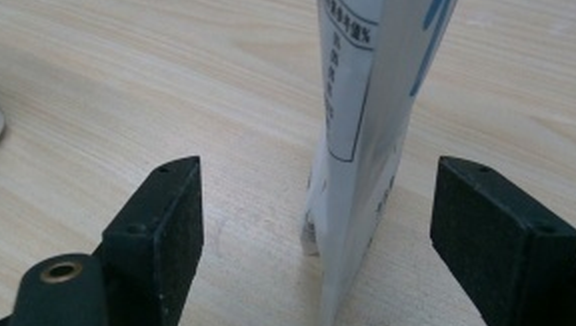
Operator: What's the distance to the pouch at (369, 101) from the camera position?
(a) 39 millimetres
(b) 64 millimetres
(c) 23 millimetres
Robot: (b)
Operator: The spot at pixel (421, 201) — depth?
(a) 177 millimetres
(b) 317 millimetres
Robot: (a)
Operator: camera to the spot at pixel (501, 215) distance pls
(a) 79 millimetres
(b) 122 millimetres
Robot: (a)
